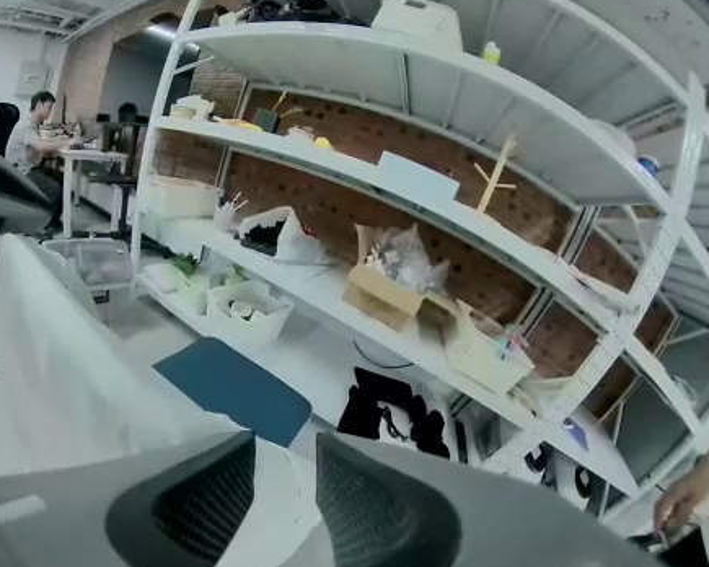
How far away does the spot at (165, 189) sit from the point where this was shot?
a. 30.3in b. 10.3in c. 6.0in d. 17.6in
a.
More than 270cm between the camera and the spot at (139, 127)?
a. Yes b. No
b.
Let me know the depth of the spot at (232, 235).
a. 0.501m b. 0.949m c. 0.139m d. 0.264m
b.
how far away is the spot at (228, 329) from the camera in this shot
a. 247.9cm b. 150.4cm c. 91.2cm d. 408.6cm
c.
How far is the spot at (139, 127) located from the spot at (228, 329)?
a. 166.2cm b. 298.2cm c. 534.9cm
a.
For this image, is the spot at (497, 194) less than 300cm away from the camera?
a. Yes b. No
a.
